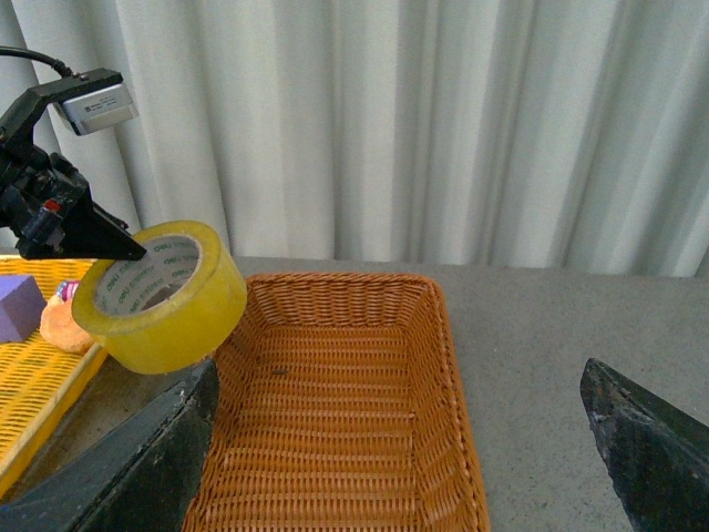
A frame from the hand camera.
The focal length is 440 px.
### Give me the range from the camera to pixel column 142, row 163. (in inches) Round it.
26 in.

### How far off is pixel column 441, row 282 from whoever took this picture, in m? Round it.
0.67 m.

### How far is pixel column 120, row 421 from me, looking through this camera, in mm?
437 mm.

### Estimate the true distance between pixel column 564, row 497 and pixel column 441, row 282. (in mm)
350 mm.

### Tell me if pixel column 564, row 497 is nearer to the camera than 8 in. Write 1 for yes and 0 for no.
0

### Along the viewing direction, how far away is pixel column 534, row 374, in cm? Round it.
49 cm.

